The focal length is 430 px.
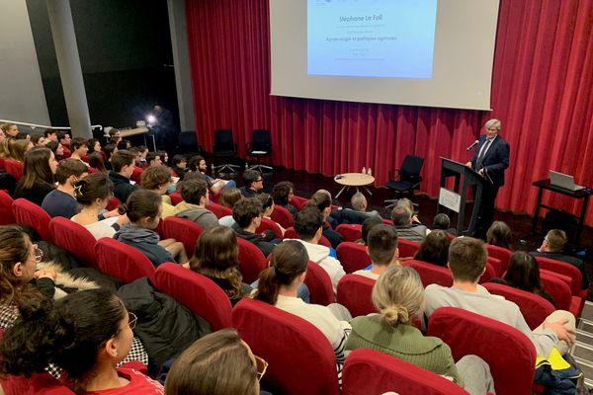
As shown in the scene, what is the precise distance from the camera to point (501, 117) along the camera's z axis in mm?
6098

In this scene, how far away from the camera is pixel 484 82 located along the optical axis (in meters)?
5.95

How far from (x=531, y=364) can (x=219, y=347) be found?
4.60 feet

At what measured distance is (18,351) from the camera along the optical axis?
1.24 m

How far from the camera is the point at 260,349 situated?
72.4 inches

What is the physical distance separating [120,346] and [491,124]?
4.87 metres

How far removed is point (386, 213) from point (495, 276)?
3263 mm

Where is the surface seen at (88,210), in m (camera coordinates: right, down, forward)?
(-1.48, 0.10, 3.09)

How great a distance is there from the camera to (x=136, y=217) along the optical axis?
278 centimetres

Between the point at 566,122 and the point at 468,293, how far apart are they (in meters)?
4.46

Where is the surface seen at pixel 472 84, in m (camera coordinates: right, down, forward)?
(2.47, -1.58, 6.06)

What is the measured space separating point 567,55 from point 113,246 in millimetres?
5668

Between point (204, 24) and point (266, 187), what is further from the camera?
point (204, 24)

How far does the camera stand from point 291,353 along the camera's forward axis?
67.9 inches

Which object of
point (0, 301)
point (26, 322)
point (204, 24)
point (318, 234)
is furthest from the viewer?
point (204, 24)

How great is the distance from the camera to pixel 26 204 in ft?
10.6

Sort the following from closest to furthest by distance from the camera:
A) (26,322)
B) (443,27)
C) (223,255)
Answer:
1. (26,322)
2. (223,255)
3. (443,27)

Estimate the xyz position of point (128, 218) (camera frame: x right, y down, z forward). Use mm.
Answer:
(-1140, 145, 2947)

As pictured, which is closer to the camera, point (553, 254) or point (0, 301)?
point (0, 301)

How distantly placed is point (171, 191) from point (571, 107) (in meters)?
5.07

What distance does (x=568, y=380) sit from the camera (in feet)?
6.66

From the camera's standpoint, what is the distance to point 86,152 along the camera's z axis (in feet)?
19.0

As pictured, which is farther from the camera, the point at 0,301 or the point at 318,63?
the point at 318,63
